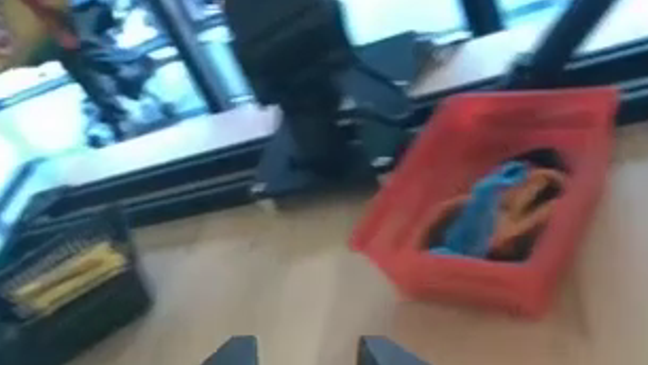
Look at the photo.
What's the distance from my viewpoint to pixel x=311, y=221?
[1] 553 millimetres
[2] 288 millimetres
1
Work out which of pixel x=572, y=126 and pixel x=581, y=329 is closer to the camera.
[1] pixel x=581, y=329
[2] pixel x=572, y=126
1
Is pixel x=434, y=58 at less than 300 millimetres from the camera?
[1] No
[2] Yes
1
